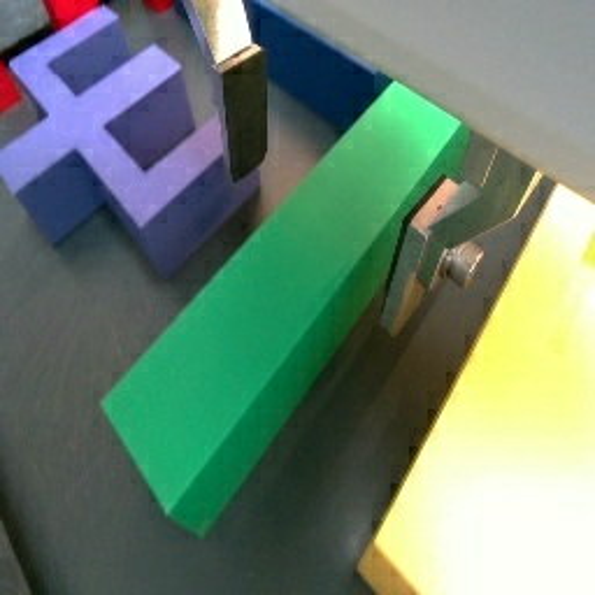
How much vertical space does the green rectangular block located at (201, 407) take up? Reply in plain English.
Its top is 36 mm up.
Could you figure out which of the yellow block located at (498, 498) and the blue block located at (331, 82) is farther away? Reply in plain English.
Probably the blue block.
